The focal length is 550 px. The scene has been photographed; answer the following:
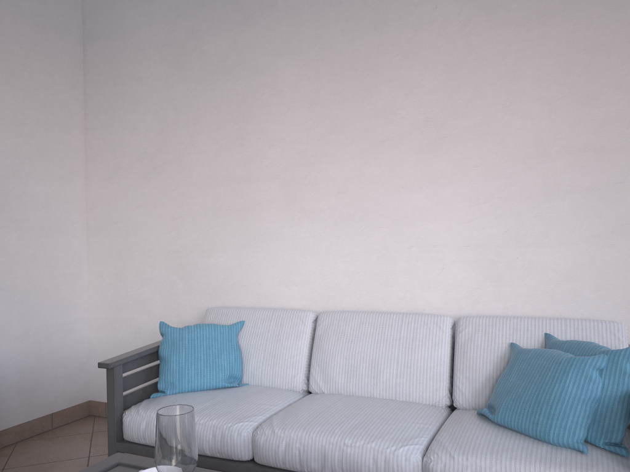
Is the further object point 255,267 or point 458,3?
point 255,267

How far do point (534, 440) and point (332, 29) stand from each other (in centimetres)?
213

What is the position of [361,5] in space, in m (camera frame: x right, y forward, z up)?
(0.24, 2.77, 1.17)

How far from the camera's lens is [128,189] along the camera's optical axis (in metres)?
3.44

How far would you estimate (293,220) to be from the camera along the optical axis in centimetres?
294

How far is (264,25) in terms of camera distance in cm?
302

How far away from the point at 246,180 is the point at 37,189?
130 cm

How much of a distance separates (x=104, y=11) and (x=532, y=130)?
2749 mm

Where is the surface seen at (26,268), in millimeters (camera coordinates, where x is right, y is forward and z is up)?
(-1687, 3194, -193)

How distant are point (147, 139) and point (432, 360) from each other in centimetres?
217

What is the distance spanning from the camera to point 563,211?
2375mm

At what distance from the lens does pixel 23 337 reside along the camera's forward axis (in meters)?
3.16

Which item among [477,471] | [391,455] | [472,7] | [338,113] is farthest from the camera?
[338,113]

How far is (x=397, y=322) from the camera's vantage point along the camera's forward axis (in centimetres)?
248

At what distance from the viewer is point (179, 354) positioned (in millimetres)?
2582

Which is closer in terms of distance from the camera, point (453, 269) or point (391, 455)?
point (391, 455)

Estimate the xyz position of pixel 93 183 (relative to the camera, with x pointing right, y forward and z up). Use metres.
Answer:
(-1.45, 3.57, 0.34)

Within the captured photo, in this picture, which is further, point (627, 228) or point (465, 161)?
point (465, 161)

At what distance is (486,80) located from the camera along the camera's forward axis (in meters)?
2.51

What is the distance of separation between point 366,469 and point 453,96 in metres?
1.69

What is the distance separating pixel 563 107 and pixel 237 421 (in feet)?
6.29

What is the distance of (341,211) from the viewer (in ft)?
9.25

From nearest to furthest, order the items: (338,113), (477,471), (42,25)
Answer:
(477,471) → (338,113) → (42,25)
